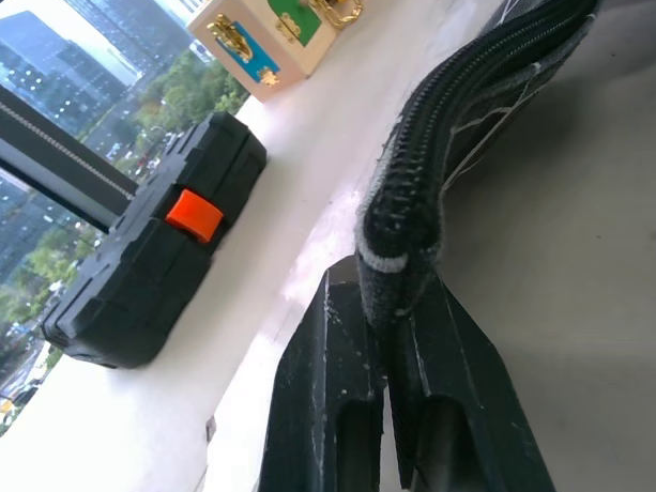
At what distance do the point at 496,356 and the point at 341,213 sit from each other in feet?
0.575

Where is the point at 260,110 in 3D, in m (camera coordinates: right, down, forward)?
(-0.078, -0.156, 0.491)

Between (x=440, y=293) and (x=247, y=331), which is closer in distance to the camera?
(x=440, y=293)

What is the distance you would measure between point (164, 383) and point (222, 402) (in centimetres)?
7.5

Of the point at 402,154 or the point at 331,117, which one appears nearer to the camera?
the point at 402,154

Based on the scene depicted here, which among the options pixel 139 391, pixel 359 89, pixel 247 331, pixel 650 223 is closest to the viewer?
pixel 650 223

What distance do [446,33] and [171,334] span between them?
276 mm

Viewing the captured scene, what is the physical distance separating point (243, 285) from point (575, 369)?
19.9 cm

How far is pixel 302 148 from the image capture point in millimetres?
339

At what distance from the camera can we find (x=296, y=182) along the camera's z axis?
30.5 centimetres

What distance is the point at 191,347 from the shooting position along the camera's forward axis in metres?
0.264

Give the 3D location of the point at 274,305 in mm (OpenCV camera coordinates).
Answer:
(-28, 31, 225)

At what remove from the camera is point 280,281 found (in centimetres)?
23.6

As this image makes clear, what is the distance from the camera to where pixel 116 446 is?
0.816 ft

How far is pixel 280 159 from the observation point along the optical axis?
0.354 metres

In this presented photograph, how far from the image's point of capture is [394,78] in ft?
0.965

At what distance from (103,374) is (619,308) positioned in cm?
34.8

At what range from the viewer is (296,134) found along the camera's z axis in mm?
365

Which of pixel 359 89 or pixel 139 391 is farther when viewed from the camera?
pixel 359 89

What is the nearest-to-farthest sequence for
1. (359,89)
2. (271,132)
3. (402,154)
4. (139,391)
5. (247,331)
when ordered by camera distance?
(402,154) → (247,331) → (139,391) → (359,89) → (271,132)

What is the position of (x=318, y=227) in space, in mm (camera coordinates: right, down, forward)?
(-5, -10, 242)

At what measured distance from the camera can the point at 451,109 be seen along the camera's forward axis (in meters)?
0.063

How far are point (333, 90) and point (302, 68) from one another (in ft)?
0.279
